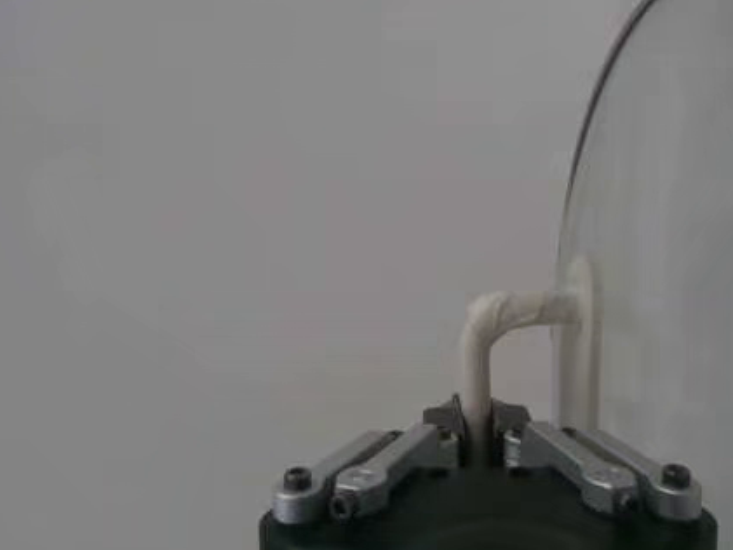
The surface at [333, 275] lies at roughly 19.2 inches from the camera.
The surface at [213, 58] lies at roughly 18.3 inches from the camera.
In this image, the depth of the surface at [150, 133] is roughly 18.5 inches.
